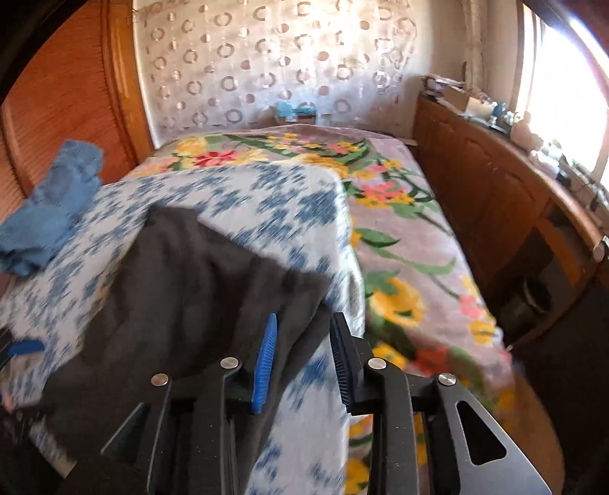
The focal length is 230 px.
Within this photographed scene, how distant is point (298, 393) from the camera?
13.5 centimetres

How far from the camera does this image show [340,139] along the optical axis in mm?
1085

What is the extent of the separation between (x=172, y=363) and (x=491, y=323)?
1.991ft

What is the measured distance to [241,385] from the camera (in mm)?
68

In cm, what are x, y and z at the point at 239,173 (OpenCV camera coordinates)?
(-9.1, -12.3, 31.4)

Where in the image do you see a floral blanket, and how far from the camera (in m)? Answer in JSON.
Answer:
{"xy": [400, 229], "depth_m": 0.638}

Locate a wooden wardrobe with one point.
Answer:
(57, 95)

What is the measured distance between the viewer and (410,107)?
4.982 feet

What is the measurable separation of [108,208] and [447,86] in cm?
194.4

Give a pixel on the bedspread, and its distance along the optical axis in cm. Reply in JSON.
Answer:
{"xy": [267, 206], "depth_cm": 26.1}

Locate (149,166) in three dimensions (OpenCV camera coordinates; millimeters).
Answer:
(-809, -488, 971)

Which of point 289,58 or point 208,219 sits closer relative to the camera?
point 208,219

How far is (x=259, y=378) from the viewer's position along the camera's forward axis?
7.1cm

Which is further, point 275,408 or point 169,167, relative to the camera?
point 169,167

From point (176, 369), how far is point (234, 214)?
0.18 meters

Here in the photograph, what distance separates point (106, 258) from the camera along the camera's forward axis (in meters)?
0.21

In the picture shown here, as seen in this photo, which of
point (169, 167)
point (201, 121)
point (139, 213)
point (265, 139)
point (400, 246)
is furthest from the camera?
point (201, 121)

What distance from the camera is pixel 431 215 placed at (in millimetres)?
684

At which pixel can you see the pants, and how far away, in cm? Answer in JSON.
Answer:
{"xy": [183, 289], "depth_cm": 16.1}

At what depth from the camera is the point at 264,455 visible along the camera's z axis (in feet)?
0.35

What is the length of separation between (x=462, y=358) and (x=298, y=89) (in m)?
1.99
